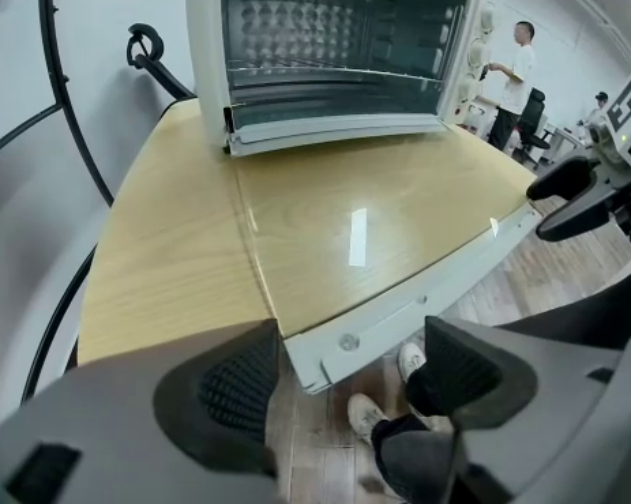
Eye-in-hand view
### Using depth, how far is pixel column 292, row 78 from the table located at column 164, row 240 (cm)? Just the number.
20.1

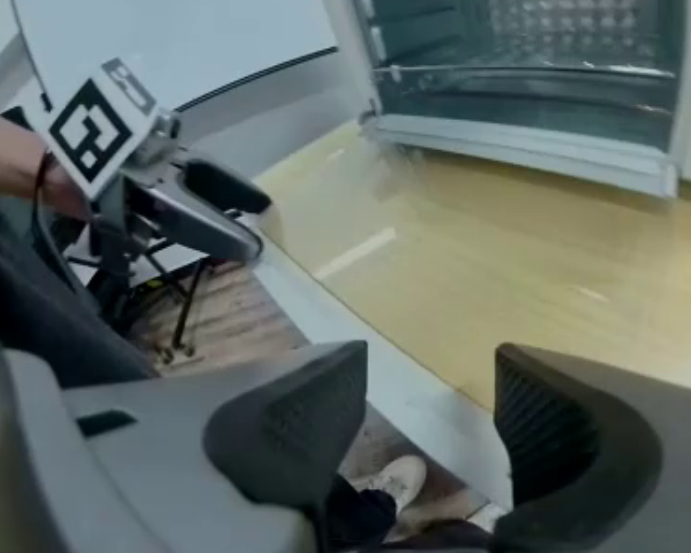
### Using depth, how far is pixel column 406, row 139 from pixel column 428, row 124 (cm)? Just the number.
3.0

